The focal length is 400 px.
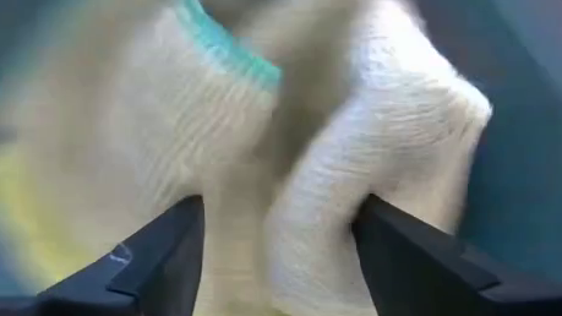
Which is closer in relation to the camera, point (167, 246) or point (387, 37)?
point (167, 246)

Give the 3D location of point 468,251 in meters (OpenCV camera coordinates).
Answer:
(0.034, 0.017, 0.076)

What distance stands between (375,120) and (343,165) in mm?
14

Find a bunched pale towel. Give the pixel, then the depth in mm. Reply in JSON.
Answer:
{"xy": [350, 150], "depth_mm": 101}

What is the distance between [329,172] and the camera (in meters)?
0.102

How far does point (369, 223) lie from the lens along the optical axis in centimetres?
9.7

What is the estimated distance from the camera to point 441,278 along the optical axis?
7.1 centimetres

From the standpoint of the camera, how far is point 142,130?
114 mm

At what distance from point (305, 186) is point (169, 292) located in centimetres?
4.5

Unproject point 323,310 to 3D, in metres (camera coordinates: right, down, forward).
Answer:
(0.012, 0.043, 0.114)

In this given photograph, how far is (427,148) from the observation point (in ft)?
0.343

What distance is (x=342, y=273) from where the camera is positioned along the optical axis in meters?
0.111

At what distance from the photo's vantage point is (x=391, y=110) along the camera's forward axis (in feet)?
0.326

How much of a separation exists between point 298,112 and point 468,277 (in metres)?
0.069

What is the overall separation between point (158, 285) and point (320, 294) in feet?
0.194

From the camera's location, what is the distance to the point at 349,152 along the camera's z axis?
101 mm

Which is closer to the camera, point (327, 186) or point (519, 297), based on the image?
point (519, 297)
